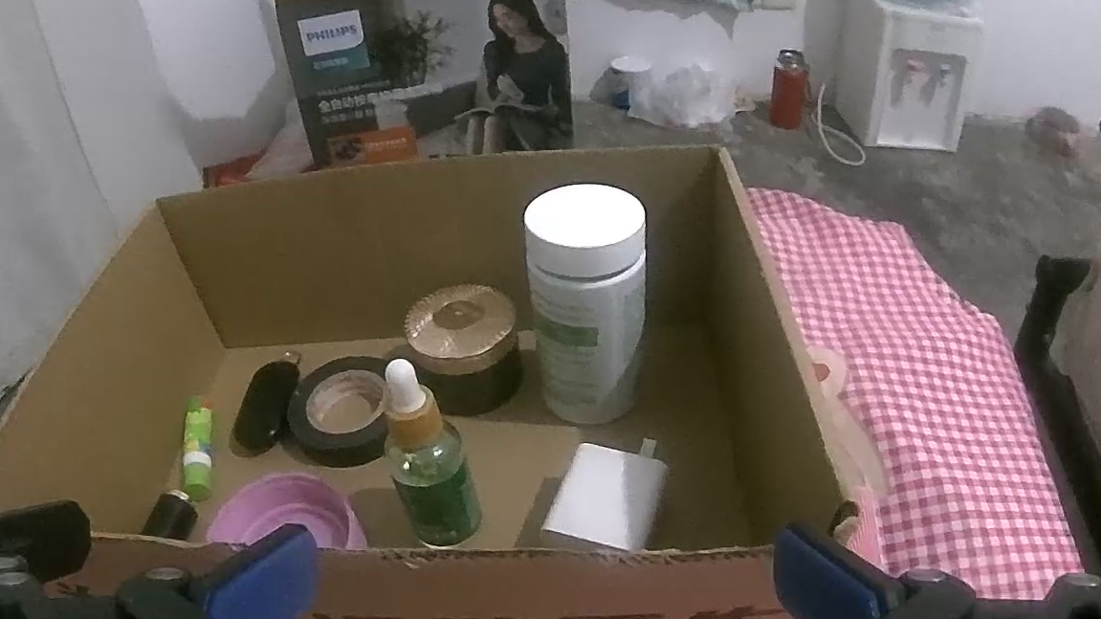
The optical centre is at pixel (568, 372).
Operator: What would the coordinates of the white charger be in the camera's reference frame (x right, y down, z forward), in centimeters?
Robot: [2.2, 5.4, 27.4]
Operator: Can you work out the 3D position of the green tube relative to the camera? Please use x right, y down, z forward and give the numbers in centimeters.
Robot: [-17.6, 4.4, 32.5]
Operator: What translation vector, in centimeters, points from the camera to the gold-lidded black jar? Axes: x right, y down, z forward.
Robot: [-3.9, -0.6, 32.4]
